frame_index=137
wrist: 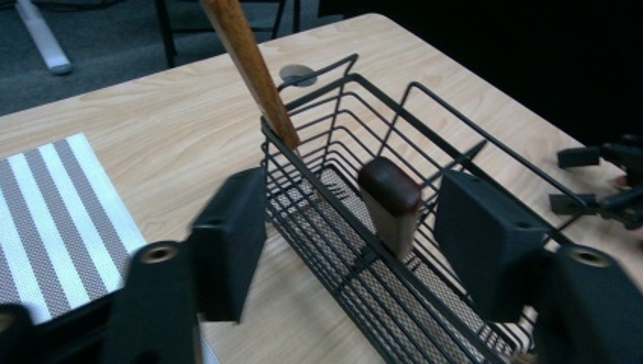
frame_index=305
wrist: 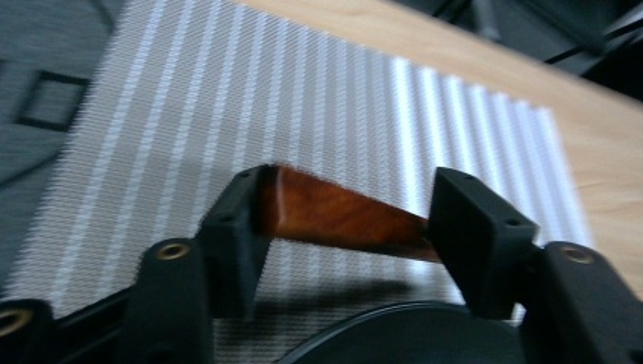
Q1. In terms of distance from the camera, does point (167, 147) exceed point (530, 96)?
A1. No

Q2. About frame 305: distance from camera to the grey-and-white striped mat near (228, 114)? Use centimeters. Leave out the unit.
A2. 15.8

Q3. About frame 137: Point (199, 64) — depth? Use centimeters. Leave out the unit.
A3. 41.0

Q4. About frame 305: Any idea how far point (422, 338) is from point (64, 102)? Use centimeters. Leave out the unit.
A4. 87.9

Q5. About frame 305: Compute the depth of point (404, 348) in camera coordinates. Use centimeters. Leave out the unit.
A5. 12.5

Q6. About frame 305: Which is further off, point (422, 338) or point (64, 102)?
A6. point (64, 102)

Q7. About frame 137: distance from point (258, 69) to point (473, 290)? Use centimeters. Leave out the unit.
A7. 11.5

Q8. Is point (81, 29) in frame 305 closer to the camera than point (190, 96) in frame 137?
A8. No

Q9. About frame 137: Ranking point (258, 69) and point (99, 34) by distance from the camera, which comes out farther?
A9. point (99, 34)

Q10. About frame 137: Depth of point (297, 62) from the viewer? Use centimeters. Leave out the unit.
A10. 44.6

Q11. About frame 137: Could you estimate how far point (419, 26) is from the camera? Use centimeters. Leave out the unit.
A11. 118.5

